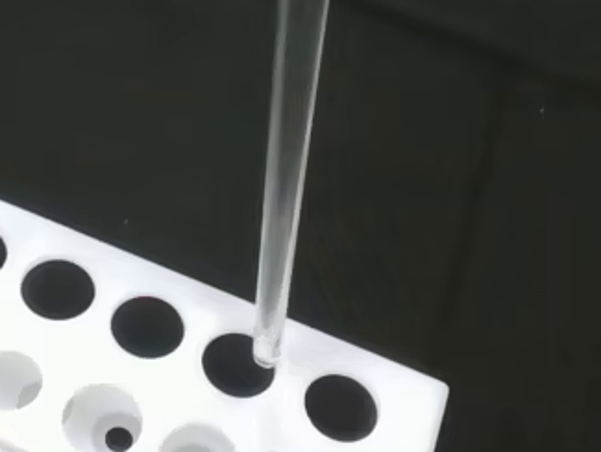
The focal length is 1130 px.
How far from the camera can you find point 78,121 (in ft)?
1.594

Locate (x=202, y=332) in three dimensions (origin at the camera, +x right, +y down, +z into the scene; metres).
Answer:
(-0.030, 0.032, 0.341)

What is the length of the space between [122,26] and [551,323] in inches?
9.16

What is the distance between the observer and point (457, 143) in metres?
0.530

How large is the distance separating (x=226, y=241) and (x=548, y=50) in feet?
0.692

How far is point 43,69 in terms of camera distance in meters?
0.497

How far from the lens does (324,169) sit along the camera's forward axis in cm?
50.4

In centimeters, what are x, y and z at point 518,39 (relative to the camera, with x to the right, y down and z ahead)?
(10.9, -9.4, 57.9)

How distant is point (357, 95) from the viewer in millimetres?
532

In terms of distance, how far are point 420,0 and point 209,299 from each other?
283mm

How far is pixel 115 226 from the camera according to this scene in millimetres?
461

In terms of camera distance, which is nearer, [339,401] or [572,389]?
[339,401]

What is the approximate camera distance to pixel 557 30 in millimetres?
589

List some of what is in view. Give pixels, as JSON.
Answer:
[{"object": "glass rod", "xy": [285, 145]}, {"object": "white test tube rack", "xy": [24, 384]}]

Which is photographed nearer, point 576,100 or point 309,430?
point 309,430

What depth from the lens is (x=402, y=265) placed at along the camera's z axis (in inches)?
19.07

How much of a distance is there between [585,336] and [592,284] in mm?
27

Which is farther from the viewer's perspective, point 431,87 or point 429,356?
point 431,87
